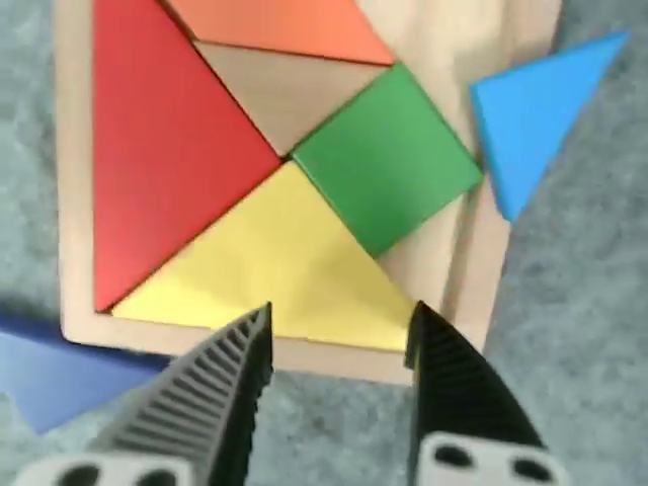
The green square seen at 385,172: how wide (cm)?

3.7 centimetres

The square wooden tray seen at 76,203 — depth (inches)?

5.0 inches

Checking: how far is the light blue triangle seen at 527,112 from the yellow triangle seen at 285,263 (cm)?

7.3 centimetres

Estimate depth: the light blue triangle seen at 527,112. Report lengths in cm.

10.9 centimetres

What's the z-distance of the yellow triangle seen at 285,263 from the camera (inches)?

5.2 inches

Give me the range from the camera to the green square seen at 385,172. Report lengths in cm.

12.2 centimetres

